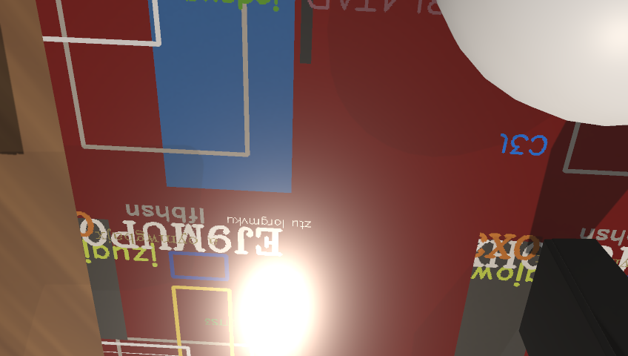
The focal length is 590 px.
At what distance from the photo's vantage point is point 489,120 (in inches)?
3.89

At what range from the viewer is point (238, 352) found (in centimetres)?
12.8

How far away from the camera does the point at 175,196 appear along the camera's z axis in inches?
4.28

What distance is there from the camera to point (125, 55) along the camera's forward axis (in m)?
0.096

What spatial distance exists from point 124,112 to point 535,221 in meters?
0.076

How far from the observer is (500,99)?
0.097m

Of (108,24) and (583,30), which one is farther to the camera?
(108,24)

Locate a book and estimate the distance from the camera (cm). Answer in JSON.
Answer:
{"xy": [312, 179], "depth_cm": 10.6}

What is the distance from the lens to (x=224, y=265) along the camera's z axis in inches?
4.58

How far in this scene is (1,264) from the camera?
13.1cm

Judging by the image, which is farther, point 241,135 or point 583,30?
point 241,135

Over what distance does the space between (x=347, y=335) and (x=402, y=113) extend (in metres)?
0.051

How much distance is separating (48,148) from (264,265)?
4.8cm

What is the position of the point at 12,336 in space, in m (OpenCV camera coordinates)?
(-0.073, 0.038, 0.141)

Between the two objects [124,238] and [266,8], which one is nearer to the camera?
[266,8]

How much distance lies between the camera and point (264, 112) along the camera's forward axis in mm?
100

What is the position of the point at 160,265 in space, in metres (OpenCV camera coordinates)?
(-0.031, 0.017, 0.117)

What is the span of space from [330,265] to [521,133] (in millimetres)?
43
